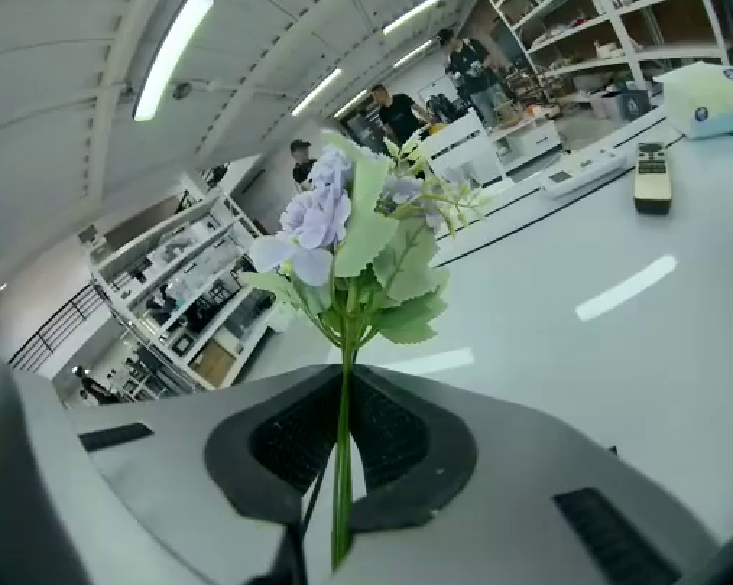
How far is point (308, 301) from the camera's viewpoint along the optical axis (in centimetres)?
12.1

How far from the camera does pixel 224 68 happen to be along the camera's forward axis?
54.48 inches

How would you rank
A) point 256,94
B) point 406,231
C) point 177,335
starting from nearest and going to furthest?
1. point 406,231
2. point 177,335
3. point 256,94

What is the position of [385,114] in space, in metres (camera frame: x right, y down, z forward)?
(0.268, -2.128, 2.126)

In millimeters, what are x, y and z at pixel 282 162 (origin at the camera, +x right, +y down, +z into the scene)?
(-1791, -2763, 3957)

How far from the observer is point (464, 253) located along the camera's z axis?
28.6 cm

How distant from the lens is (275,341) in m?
2.518

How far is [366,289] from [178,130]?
3.591m

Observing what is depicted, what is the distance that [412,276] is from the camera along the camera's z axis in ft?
0.378

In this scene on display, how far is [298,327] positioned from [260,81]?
346.3 cm

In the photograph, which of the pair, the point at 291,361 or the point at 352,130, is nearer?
the point at 291,361

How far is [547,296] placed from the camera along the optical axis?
0.557ft

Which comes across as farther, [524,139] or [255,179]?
[255,179]

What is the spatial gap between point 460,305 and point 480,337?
4.9 centimetres

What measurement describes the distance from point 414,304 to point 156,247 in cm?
314.4

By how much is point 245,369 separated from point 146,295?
4.635ft

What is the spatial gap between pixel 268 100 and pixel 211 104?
118.2 cm

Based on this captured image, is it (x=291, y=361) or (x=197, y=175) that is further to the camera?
(x=197, y=175)

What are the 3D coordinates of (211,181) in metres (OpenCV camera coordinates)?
(-3.639, -2.521, 3.982)

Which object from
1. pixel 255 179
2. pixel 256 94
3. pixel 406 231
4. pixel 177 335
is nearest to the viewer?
pixel 406 231

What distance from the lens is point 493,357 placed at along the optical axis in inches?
6.71

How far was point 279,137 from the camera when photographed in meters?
3.801

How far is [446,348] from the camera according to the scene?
20.6cm
